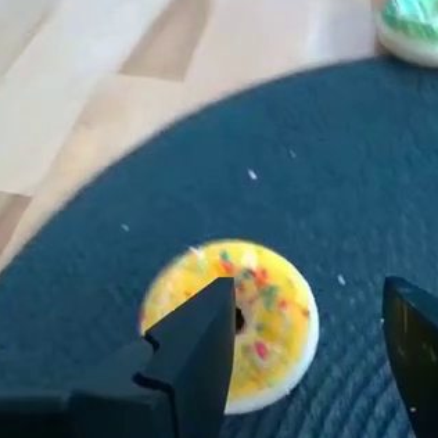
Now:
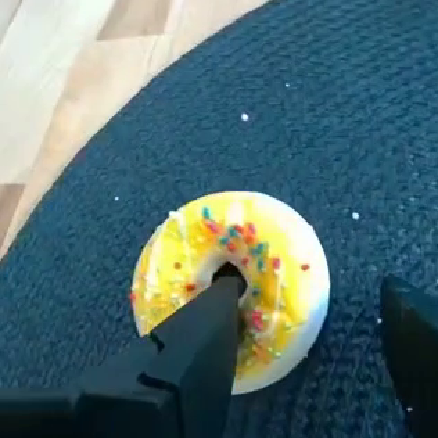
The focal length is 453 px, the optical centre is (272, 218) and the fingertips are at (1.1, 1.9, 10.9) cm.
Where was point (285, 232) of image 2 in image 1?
[292, 281]
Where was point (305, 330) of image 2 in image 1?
[296, 368]
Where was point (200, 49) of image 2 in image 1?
[216, 105]
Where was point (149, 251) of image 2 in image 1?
[165, 277]
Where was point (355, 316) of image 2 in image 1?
[333, 367]
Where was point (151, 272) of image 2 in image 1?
[165, 295]
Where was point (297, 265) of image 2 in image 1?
[300, 310]
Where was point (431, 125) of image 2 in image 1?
[411, 213]
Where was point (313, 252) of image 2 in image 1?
[310, 304]
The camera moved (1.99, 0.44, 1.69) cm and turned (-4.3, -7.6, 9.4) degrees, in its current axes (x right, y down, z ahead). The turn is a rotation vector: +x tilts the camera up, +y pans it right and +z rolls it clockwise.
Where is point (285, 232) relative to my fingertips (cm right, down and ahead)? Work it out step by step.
In image 1: (292, 281)
Lens distortion: small
With the camera's turn undone = (292, 281) rotated by (4.3, 7.6, -9.4) degrees = (360, 238)
Shift in x = 360 - 285 = 75 px
Pixels from centre = 360 - 272 = 88 px
Depth = (focal length · move right - pixels from centre · move ahead) / shift = (453 · 1.99 - 88 · 1.69) / 75 = (901.47 - 148.72) / 75 = 752.75 / 75 = 10.0 cm
Right of the camera = (x - centre x) · depth / focal length = (285 - 272) · 10.0 / 453 = 0.3 cm
Down from the camera = (y - centre y) · depth / focal length = (232 - 218) · 10.0 / 453 = 0.3 cm
From the fingertips = (right, down, depth) - fingertips = (0.3, 0.3, 10.0) - (1.1, 1.9, 10.9) = (-0.8, -1.6, -0.9) cm
If I closed now, would that point be between the fingertips? maybe
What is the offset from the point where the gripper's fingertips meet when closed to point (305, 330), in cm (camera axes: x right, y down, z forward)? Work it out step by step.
In image 1: (296, 368)
Lens distortion: small
With the camera's turn undone = (296, 368) rotated by (4.3, 7.6, -9.4) degrees = (377, 323)
Shift in x = 377 - 305 = 72 px
Pixels from centre = 377 - 272 = 105 px
Depth = (focal length · move right - pixels from centre · move ahead) / shift = (453 · 1.99 - 105 · 1.69) / 72 = (901.47 - 177.45) / 72 = 724.02 / 72 = 10.1 cm
Right of the camera = (x - centre x) · depth / focal length = (305 - 272) · 10.1 / 453 = 0.7 cm
Down from the camera = (y - centre y) · depth / focal length = (330 - 218) · 10.1 / 453 = 2.5 cm
From the fingertips = (right, down, depth) - fingertips = (0.7, 2.5, 10.1) - (1.1, 1.9, 10.9) = (-0.4, 0.6, -0.8) cm
If I closed now, would that point be between the fingertips? yes
